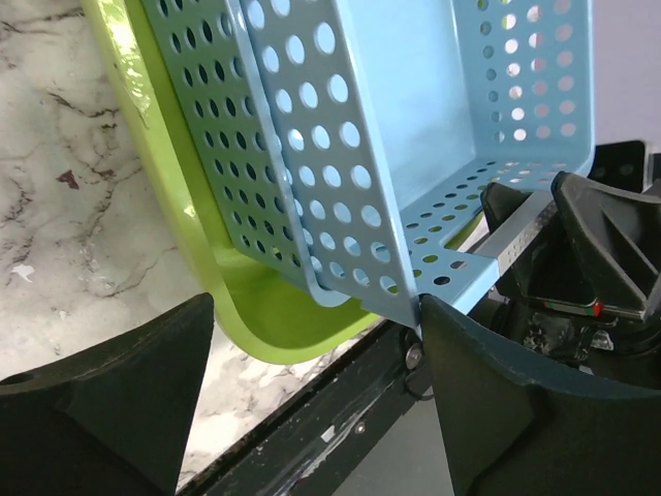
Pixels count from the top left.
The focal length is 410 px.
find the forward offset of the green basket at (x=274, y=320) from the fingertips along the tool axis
Roughly 3.4 centimetres ahead of the tips.
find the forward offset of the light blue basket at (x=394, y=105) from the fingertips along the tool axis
Roughly 16.3 centimetres ahead of the tips.
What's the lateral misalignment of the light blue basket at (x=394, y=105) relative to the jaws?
My estimate is 4.6 centimetres right.
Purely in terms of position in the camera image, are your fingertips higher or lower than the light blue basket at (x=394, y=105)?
The fingertips are lower in the camera image.
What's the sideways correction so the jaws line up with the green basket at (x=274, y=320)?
Around 2.6 centimetres left.
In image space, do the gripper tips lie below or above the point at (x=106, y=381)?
The gripper tips appear above the point at (x=106, y=381) in the photo.
